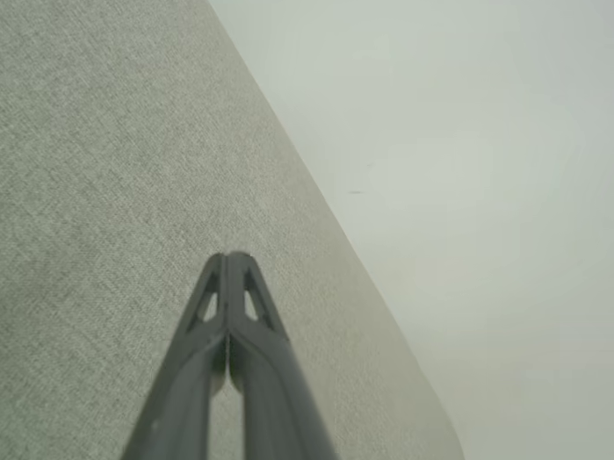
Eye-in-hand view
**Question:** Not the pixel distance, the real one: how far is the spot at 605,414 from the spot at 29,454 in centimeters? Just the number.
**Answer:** 97

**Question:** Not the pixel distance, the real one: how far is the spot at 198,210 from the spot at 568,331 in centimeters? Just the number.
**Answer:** 77

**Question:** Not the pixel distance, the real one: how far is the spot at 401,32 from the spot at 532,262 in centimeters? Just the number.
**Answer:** 42

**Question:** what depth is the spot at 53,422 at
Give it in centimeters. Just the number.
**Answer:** 13

